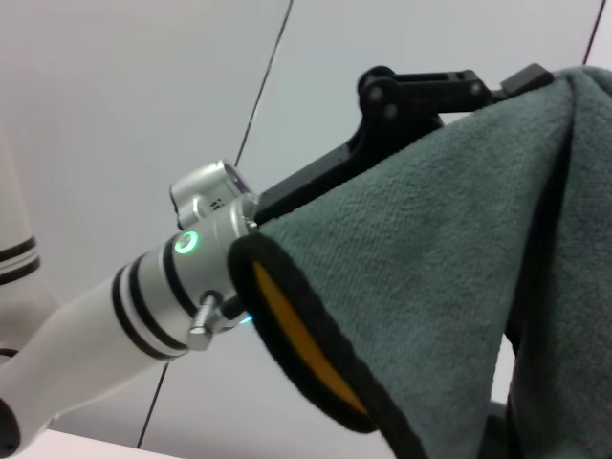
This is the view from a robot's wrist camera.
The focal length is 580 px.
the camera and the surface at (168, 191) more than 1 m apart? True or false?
False
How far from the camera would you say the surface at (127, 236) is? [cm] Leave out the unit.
60
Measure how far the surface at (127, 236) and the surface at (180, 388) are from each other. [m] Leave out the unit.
0.17
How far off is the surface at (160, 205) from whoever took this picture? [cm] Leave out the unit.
61
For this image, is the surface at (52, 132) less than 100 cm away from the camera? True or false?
True
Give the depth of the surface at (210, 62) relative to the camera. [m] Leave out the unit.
0.62
